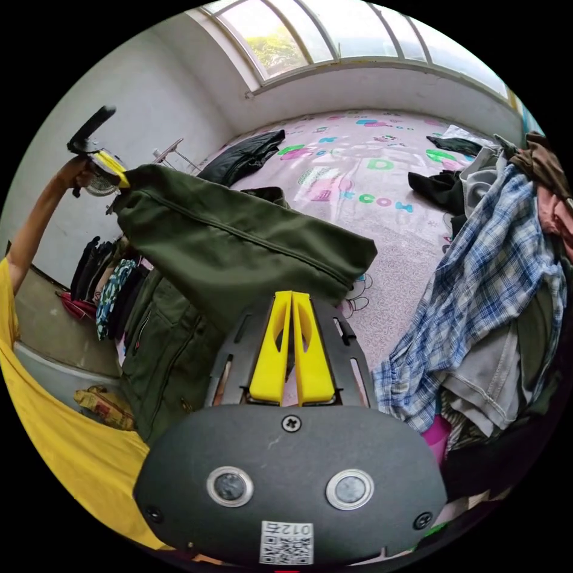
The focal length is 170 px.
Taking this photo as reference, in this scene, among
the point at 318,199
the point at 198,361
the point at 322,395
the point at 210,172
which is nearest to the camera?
the point at 322,395

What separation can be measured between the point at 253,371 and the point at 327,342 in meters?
0.037

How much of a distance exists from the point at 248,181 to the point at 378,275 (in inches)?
23.98

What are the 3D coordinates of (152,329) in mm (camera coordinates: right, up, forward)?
(-364, -112, 363)

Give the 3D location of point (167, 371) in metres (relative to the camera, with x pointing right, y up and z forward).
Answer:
(-0.247, -0.174, 0.268)

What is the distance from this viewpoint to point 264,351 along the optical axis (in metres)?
0.072

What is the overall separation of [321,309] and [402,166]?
54.1cm

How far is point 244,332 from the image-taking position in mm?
82

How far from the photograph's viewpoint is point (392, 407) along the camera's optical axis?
151 mm

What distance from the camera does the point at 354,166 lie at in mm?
411

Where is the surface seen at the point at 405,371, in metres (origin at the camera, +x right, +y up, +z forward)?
(0.146, -0.104, 0.160)

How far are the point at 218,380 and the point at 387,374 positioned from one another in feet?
0.691

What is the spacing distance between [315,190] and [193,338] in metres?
0.460

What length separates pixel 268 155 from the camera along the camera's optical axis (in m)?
0.646

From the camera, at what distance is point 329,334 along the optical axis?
0.081 meters

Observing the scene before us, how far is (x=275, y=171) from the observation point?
0.552 m

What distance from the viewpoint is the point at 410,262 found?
0.238 metres

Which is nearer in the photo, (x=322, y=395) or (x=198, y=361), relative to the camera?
(x=322, y=395)

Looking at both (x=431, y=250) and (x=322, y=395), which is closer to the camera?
(x=322, y=395)

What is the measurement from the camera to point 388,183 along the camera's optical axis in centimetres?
33.4

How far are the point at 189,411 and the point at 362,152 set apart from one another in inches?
32.95

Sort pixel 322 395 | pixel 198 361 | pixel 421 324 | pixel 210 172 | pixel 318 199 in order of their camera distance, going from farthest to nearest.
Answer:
pixel 210 172 → pixel 318 199 → pixel 198 361 → pixel 421 324 → pixel 322 395

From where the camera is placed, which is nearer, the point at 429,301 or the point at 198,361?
the point at 429,301
